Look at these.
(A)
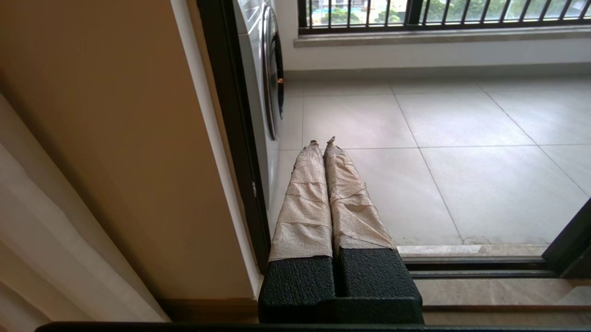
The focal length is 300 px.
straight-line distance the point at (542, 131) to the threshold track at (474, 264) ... 107.1 cm.
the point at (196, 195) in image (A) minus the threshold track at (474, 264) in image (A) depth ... -40.2 cm.
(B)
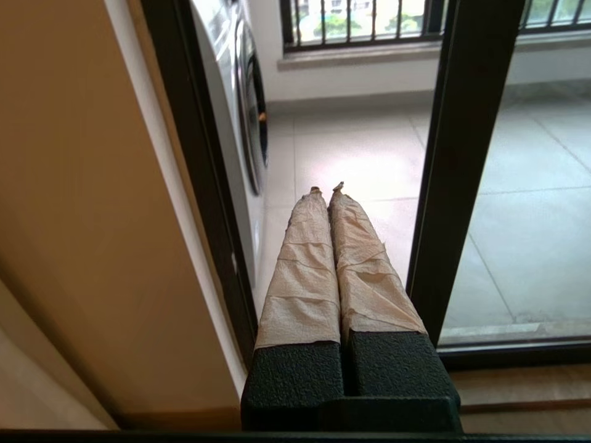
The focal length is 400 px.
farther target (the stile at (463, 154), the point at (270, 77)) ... The point at (270, 77).
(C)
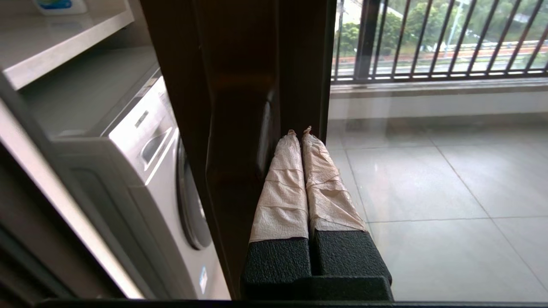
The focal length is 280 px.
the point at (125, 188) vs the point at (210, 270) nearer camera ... The point at (125, 188).
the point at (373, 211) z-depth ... 143.7 cm.
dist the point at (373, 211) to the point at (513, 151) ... 108.5 cm.
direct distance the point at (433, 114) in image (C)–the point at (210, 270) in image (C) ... 171.4 cm.
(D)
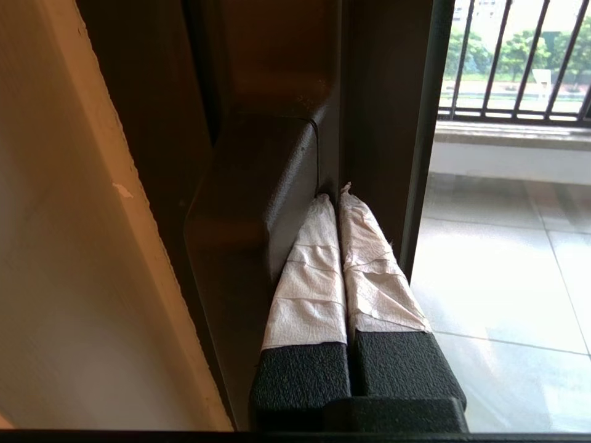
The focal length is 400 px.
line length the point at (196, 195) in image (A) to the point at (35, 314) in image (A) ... 35.5 cm.
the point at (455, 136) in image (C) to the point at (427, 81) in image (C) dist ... 41.5 cm.
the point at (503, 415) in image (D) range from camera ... 110.5 cm.
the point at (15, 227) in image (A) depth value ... 47.3 cm.
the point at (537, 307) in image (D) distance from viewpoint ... 140.7 cm.
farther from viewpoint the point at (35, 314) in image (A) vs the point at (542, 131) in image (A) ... The point at (542, 131) in image (A).
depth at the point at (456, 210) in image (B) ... 65.0 cm.
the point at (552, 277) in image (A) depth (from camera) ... 96.5 cm.
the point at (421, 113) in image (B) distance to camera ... 209.1 cm.
